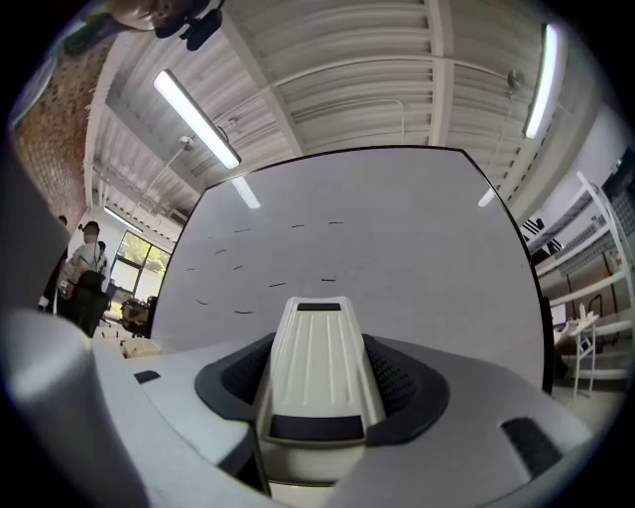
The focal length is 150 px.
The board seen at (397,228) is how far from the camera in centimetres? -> 30.4 cm
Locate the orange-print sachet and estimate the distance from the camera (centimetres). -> not in frame
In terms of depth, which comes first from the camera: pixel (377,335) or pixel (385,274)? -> pixel (377,335)
